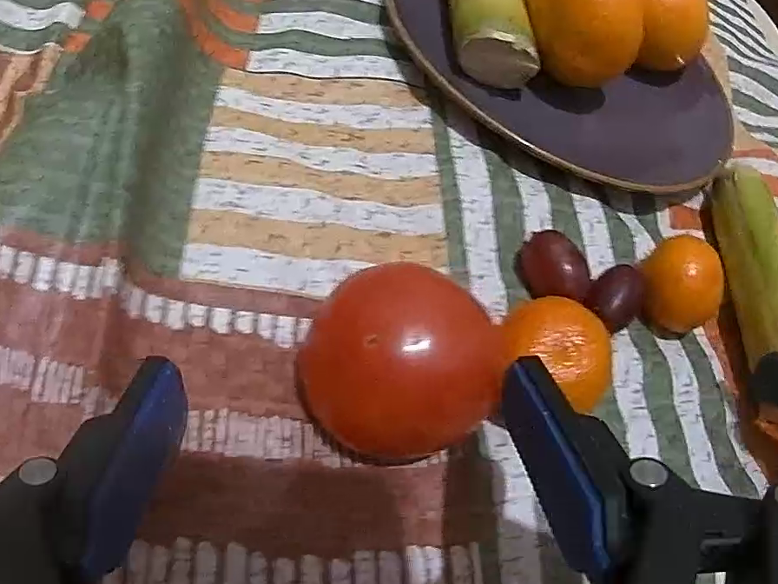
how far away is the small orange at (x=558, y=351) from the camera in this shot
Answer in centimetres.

13.1

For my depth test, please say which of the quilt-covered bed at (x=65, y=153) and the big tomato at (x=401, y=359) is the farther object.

quilt-covered bed

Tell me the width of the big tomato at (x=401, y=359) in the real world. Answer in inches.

1.9

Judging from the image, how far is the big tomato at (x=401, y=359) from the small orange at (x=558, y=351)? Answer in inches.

1.9

